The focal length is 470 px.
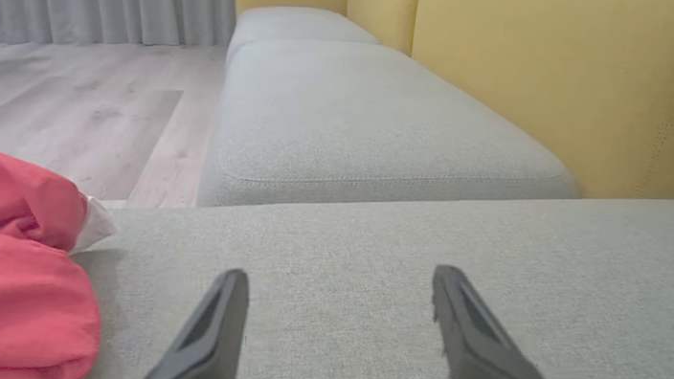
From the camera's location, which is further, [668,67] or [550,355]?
[668,67]

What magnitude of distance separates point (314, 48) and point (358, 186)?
0.85 meters

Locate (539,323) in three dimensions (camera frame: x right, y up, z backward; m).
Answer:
(0.133, -0.088, -0.299)

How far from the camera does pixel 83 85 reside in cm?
238.9

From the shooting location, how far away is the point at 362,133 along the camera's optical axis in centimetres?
71.4

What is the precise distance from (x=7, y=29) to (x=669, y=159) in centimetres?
407.4

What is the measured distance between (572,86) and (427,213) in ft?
1.61

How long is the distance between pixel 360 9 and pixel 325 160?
193.6cm

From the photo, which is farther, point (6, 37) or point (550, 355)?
point (6, 37)

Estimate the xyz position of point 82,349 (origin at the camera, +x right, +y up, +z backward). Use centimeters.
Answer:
(-12.5, -7.9, -22.1)

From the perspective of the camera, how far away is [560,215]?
18.17 inches

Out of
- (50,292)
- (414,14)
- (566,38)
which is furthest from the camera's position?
(414,14)

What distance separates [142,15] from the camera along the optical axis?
349.4 cm

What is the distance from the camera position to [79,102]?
2102 mm

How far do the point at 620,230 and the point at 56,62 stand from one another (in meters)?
3.21

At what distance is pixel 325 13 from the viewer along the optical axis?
96.51 inches

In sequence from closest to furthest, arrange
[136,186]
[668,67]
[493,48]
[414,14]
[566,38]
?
[668,67] → [566,38] → [493,48] → [136,186] → [414,14]

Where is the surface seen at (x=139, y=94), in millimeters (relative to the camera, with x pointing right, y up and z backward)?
(-940, 449, -2281)

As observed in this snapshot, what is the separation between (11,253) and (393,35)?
68.26 inches

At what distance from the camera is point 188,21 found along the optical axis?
3.57 meters

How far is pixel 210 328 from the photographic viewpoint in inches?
3.29

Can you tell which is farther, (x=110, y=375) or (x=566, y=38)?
(x=566, y=38)

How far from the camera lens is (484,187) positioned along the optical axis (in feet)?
2.17
